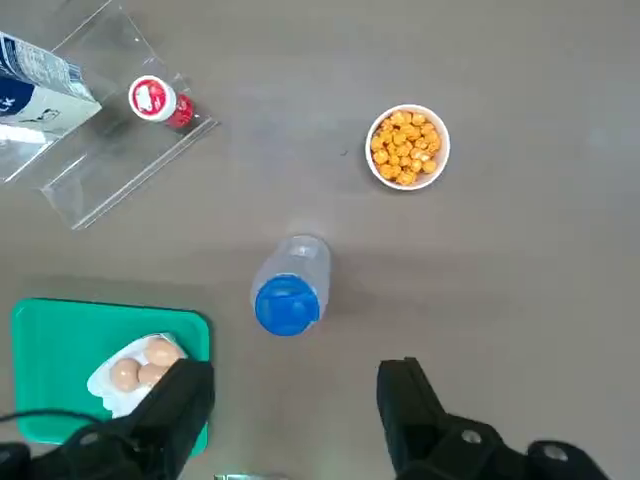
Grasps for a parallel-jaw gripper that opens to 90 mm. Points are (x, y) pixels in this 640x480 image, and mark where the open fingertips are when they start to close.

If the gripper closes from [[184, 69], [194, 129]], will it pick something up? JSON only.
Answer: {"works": false, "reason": "slips"}

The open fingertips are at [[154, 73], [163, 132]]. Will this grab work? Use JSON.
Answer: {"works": true}

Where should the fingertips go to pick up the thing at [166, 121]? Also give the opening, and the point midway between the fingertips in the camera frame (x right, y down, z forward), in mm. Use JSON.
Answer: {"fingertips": [[152, 129], [170, 76]], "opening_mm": 75, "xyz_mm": [-219, -191, 520]}

